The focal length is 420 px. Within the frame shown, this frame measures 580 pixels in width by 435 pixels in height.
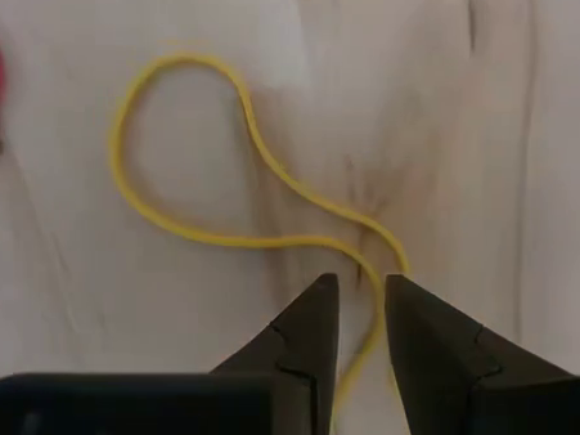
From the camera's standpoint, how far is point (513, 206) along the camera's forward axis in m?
0.114

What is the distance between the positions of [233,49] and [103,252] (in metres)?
0.058

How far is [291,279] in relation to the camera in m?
0.111

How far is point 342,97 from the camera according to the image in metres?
0.104

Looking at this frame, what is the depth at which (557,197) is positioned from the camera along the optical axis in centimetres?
11.5

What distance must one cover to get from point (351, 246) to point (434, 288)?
2.8 cm

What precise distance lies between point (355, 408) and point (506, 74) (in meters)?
0.102

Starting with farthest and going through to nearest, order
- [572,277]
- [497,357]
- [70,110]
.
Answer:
[572,277], [70,110], [497,357]

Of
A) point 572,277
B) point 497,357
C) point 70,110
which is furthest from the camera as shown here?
point 572,277

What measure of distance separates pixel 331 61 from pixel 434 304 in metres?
0.062

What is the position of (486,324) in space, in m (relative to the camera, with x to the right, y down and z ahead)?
(0.059, 0.032, 0.120)

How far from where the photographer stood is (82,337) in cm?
10.8

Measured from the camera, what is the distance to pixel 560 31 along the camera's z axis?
0.106 m

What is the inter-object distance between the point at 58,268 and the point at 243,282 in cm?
4.4

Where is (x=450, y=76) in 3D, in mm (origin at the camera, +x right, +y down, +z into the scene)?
(42, -36, 105)

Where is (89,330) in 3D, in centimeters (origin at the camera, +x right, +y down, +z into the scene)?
(-4.9, 2.8, 10.8)

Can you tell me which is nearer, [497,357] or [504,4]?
[497,357]

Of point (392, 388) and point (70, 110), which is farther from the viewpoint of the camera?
point (392, 388)

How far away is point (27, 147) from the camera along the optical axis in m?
0.099

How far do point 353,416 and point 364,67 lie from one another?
9.7 centimetres

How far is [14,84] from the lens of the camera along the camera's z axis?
3.78 inches

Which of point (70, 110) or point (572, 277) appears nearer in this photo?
point (70, 110)

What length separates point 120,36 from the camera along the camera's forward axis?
96 mm
